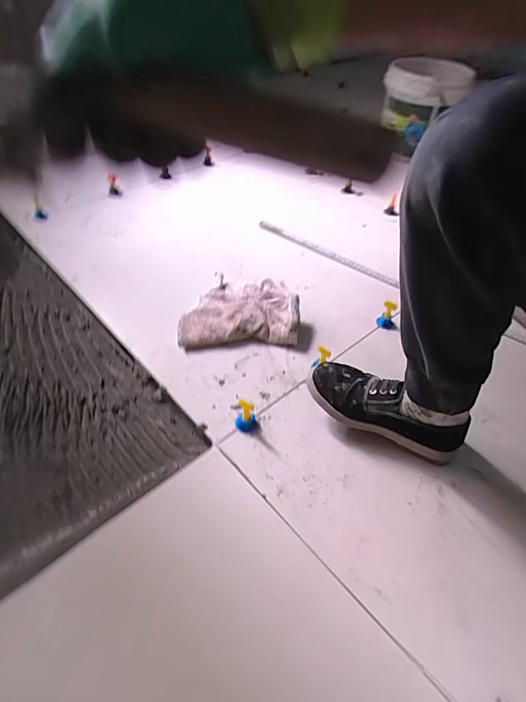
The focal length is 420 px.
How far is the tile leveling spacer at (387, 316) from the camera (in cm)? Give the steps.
Endpoints: (387, 299), (385, 329)
Physical size ≈ 5.9 cm
Size in pixels = √((387 - 385)² + (329 - 299)²) = 30 px
Distance from the camera = focal length × physical size / size in pixels = 420 × 5.9 / 30 = 82.6 cm
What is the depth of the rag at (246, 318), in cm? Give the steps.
Endpoints: (179, 319), (300, 315)
Physical size ≈ 23.6 cm
Size in pixels = √((300 - 179)² + (319 - 315)²) = 121 px
Distance from the camera = focal length × physical size / size in pixels = 420 × 23.6 / 121 = 81.9 cm
